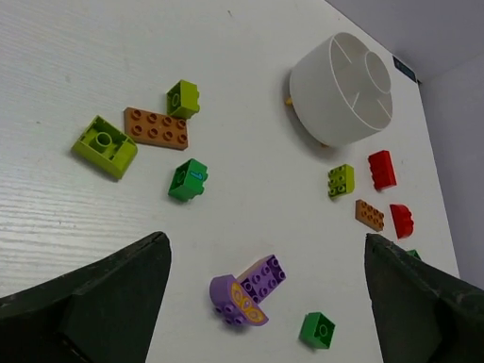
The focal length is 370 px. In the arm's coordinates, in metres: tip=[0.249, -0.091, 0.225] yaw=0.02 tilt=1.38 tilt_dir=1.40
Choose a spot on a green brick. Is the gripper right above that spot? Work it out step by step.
Green brick: pixel (188, 179)
Going straight down, the gripper lands at: (84, 300)
Error right in the picture ≈ 0.059 m
Error up in the picture ≈ 0.116 m
Picture right, in the arm's axes = (cos(yaw), sin(yaw)) = (cos(0.02), sin(0.02)) = (1.000, 0.020)
Picture up, in the arm's axes = (-sin(yaw), cos(yaw)) = (-0.020, 1.000)
Move = error right × picture right + error up × picture up = 0.059 × (1.000, 0.020) + 0.116 × (-0.020, 1.000) = (0.057, 0.117) m
Goal = tip + move = (0.249, -0.091) + (0.057, 0.117) = (0.306, 0.026) m
Distance to move = √(0.057² + 0.117²) = 0.130 m
Lined up (within 0.02 m)? 0.130 ≥ 0.02, so no
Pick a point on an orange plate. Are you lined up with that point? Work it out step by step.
Orange plate: pixel (156, 129)
Going straight down, the gripper lands at: (84, 300)
Error right in the picture ≈ 0.027 m
Error up in the picture ≈ 0.165 m
Picture right, in the arm's axes = (cos(yaw), sin(yaw)) = (cos(0.02), sin(0.02)) = (1.000, 0.020)
Picture up, in the arm's axes = (-sin(yaw), cos(yaw)) = (-0.020, 1.000)
Move = error right × picture right + error up × picture up = 0.027 × (1.000, 0.020) + 0.165 × (-0.020, 1.000) = (0.024, 0.166) m
Goal = tip + move = (0.249, -0.091) + (0.024, 0.166) = (0.273, 0.075) m
Distance to move = √(0.024² + 0.166²) = 0.168 m
Lined up (within 0.02 m)? 0.168 ≥ 0.02, so no
